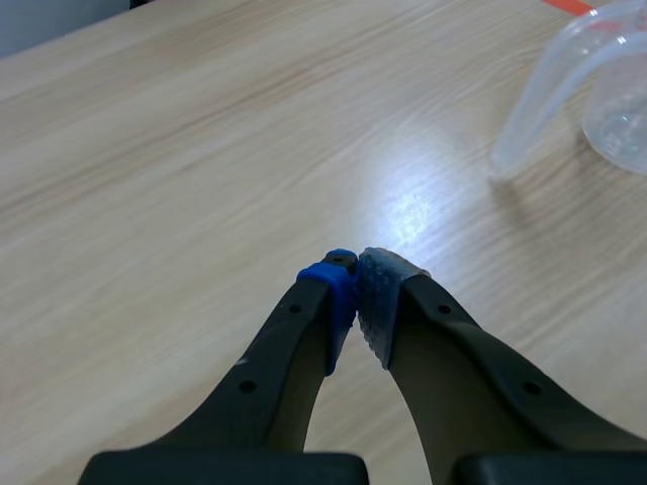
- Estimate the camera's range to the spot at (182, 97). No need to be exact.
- 13 in
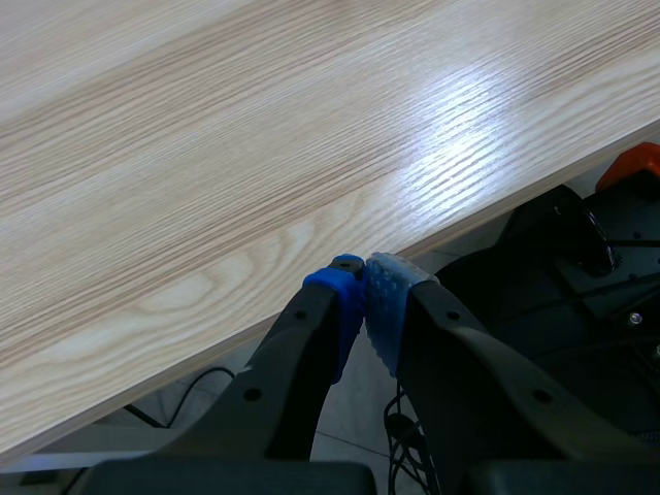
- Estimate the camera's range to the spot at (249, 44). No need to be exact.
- 9 in
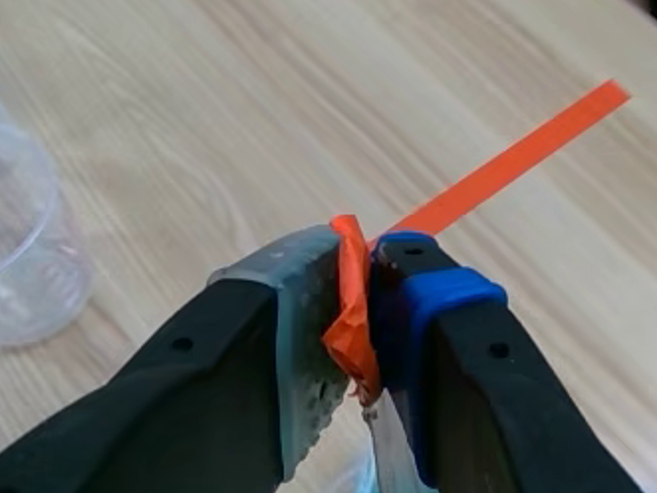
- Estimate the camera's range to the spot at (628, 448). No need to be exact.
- 15 in
